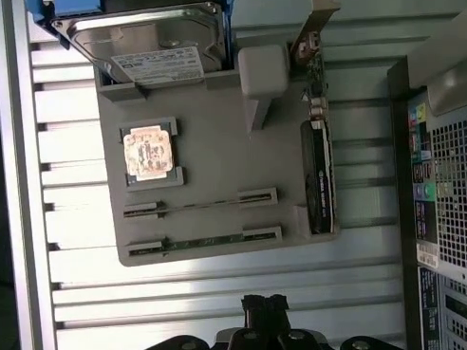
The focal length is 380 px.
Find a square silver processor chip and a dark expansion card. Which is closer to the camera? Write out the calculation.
Square silver processor chip: pixel (147, 149), depth ~ 34.8 cm
Dark expansion card: pixel (319, 177), depth ~ 29.0 cm
Comparison: 29.0 < 34.8
Closer: dark expansion card
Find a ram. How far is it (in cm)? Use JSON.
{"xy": [201, 207], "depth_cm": 35.7}
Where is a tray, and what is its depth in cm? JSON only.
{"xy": [215, 143], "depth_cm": 36.0}
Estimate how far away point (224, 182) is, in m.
0.361
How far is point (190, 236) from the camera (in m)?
0.362
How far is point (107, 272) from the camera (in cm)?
37.2
